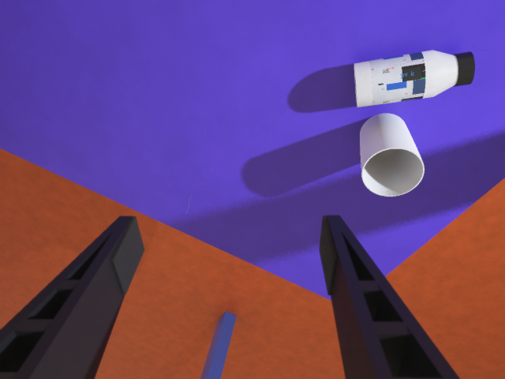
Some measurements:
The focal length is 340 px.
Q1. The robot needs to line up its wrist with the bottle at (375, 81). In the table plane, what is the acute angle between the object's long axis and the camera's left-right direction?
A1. 13 deg

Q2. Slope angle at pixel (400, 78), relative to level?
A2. 21 deg

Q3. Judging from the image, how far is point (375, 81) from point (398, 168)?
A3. 0.106 m

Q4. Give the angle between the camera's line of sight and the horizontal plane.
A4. 52 deg

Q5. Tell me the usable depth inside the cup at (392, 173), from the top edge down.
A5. 0.077 m

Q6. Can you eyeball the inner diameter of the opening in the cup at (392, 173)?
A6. 0.055 m

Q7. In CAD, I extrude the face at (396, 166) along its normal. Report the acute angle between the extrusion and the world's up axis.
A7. 88 deg

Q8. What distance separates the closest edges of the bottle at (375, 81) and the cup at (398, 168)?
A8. 0.022 m

